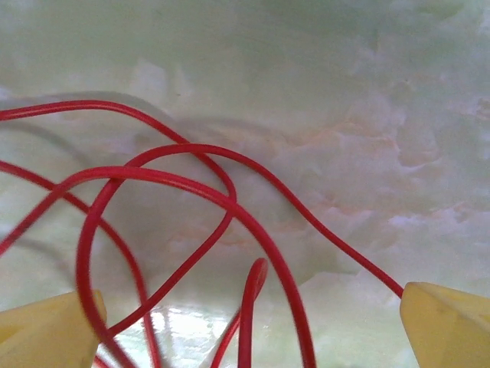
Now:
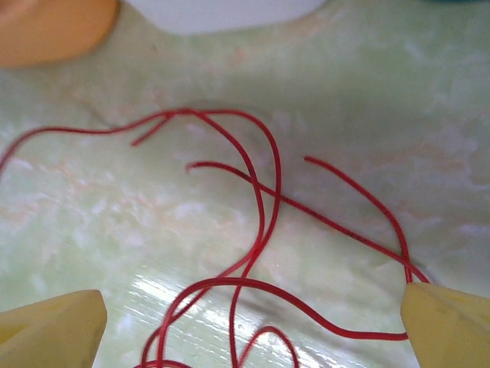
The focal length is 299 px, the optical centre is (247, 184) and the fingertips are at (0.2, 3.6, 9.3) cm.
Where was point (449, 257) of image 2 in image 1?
[382, 257]
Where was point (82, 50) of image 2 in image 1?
out of view
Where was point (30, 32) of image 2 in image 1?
out of view
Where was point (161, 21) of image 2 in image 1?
out of view
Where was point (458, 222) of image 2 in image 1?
[389, 214]
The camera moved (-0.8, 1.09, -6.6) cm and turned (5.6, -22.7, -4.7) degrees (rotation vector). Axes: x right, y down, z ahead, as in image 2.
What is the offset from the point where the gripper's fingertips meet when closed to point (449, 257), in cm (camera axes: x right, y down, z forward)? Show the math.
In image 1: (382, 257)
Lens distortion: small
With the camera's turn undone = (382, 257) rotated by (-5.6, 22.7, 4.7) degrees = (566, 341)
Shift in x = 566 - 449 = 117 px
Pixels from centre = 566 - 247 = 319 px
Depth = (focal length * move right - pixels from centre * move ahead) / shift = (299 * (-0.8) - 319 * (-6.6)) / 117 = (-239.2 - (-2105.4)) / 117 = 1866.2 / 117 = 16.0 cm
Right of the camera ~ 11.0 cm
Down from the camera ~ 3.9 cm
From the fingertips = (right, down, depth) - fingertips = (11.0, 3.9, 16.0) - (0.2, 3.6, 9.3) = (10.8, 0.3, 6.7) cm
Between the fingers? no
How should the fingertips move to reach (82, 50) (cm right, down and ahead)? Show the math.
In image 1: out of view, so can't triangulate
Estimated depth ~ 22.1 cm
Right of the camera = (x - centre x) * depth / focal length = (82 - 247) * 22.1 / 299 = -12.2 cm
Down from the camera = (y - centre y) * depth / focal length = (50 - 184) * 22.1 / 299 = -9.9 cm
From the fingertips = (right, down, depth) - fingertips = (-12.2, -9.9, 22.1) - (0.2, 3.6, 9.3) = (-12.4, -13.5, 12.8) cm
Between the fingers? no
